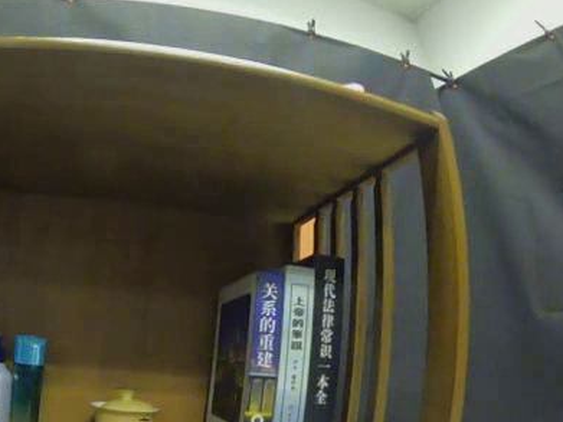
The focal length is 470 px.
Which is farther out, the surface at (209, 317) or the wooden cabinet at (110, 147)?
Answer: surface at (209, 317)
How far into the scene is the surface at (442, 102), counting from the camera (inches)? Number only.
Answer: 68.8
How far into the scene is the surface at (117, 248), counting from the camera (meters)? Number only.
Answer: 0.629
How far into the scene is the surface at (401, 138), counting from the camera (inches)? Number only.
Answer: 18.5
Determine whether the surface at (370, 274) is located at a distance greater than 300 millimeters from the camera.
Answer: Yep.
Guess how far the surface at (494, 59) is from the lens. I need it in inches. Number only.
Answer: 62.9
